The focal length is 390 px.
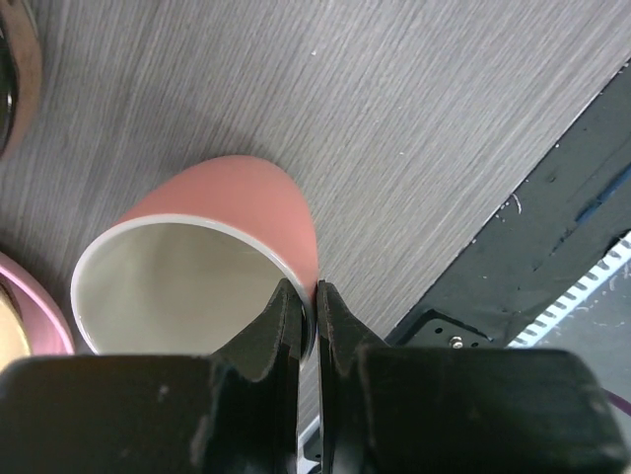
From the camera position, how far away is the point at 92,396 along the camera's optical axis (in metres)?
0.03

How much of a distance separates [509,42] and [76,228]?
0.26 meters

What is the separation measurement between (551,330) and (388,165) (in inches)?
8.70

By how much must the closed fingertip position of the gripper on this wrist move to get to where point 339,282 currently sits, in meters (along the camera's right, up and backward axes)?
(0.020, -0.012, -0.124)

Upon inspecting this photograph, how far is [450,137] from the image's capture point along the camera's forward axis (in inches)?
8.92

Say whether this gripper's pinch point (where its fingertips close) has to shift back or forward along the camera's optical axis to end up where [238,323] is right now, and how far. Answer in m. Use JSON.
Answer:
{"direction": "forward", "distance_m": 0.035}

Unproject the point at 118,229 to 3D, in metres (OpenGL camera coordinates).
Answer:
(-0.059, 0.003, -0.115)

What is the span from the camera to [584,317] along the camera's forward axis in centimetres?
32.3

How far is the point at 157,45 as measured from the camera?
0.18 meters

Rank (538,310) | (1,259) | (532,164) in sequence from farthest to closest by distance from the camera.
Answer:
(538,310) → (532,164) → (1,259)

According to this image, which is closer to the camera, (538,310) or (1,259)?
(1,259)

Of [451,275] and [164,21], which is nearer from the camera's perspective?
[164,21]

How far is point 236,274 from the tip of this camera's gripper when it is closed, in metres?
0.07

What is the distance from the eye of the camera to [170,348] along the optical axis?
0.16 meters

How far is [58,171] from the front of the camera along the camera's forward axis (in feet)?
0.68

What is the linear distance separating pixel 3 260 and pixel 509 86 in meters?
0.29

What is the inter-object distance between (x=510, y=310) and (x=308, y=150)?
210mm

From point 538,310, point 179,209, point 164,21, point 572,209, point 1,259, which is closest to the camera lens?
point 179,209

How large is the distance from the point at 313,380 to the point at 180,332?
0.18 metres

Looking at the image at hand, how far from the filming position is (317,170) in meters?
0.23

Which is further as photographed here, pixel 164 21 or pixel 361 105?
pixel 361 105

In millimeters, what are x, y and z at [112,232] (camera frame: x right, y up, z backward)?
(-61, 2, -115)

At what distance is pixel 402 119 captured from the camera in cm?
21.7

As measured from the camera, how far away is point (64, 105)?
0.19 m

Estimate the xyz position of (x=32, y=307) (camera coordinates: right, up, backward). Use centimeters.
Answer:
(-16.5, -4.0, -22.3)

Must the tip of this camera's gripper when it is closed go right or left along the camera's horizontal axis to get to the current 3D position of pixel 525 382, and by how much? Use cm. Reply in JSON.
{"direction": "right", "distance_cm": 2.1}

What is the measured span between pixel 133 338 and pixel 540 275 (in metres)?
0.28
